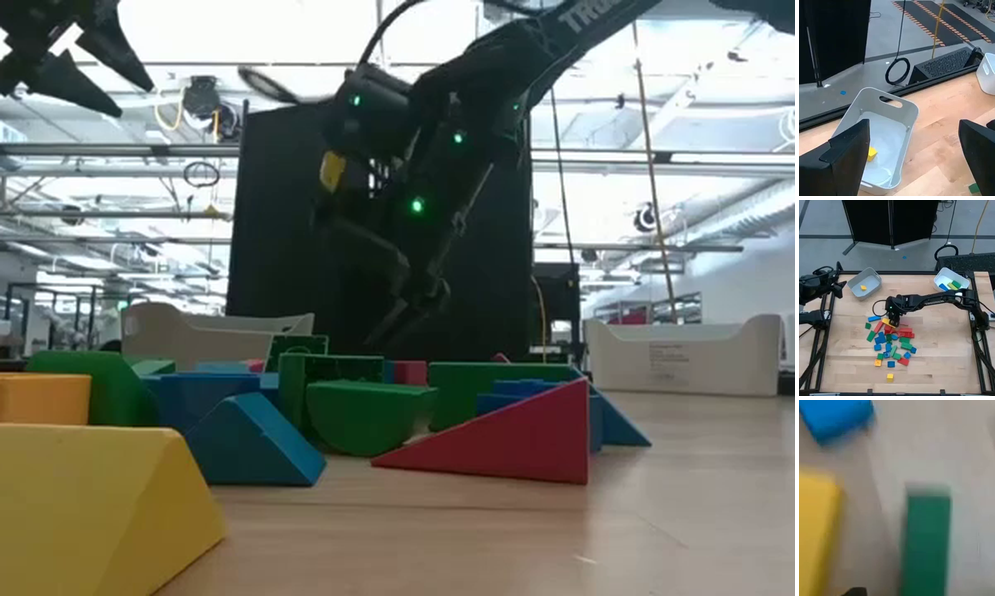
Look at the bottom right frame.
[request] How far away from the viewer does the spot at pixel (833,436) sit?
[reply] The depth is 14.1cm.
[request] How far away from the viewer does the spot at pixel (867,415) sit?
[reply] The depth is 14.0cm.
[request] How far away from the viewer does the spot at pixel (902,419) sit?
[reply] The depth is 14.8cm.
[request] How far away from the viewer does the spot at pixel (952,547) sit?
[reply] The depth is 13.4cm.
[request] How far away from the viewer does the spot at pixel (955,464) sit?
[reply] The depth is 14.3cm.
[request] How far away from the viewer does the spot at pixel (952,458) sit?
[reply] The depth is 14.3cm.
